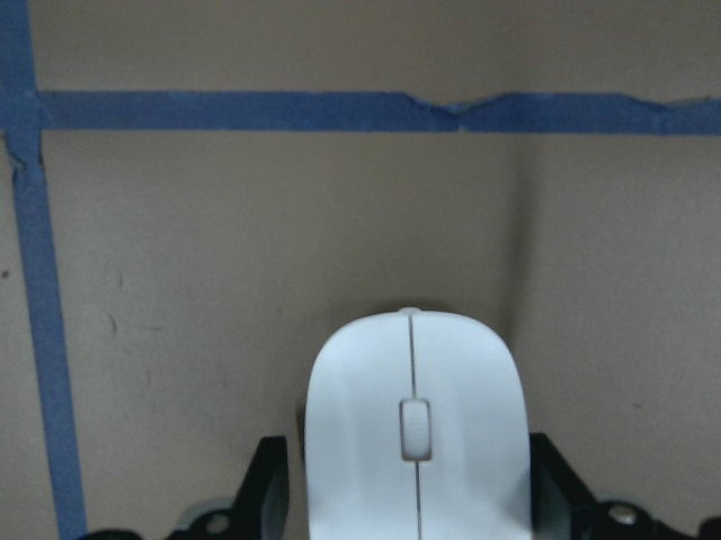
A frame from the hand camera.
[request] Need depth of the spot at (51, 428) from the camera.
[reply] Approx. 162 mm
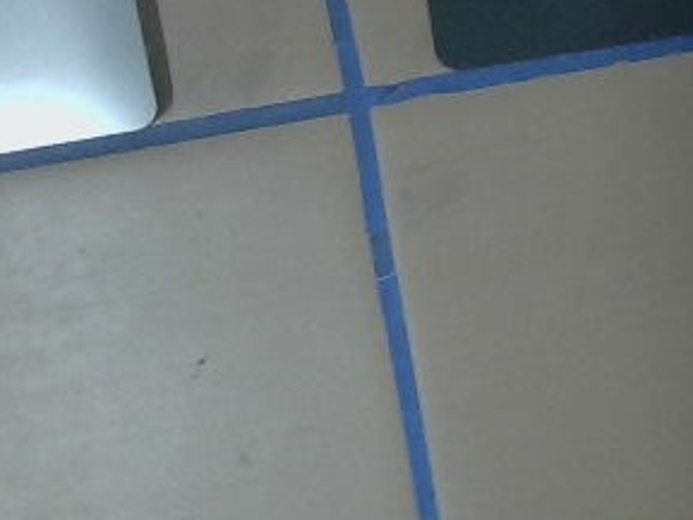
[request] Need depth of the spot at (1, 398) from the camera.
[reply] Approx. 562 mm
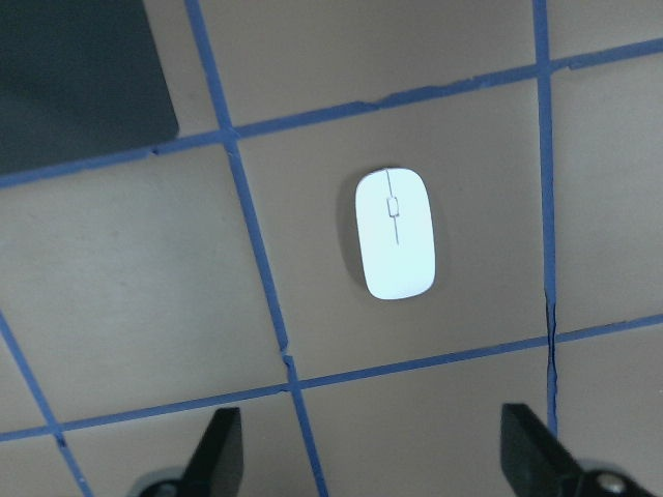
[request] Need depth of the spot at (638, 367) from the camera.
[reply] Approx. 458 mm
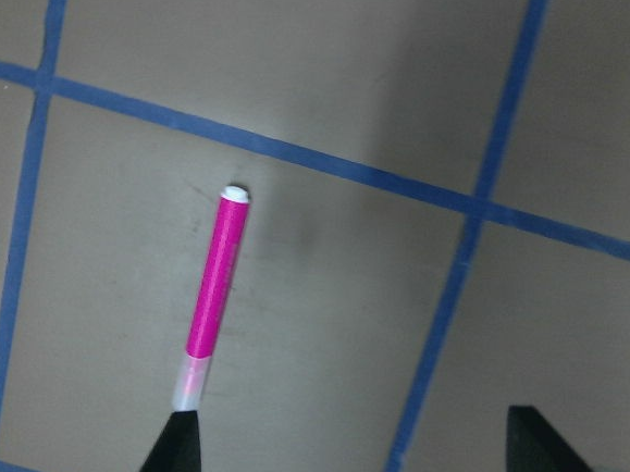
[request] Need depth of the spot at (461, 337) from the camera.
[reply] Approx. 295 mm
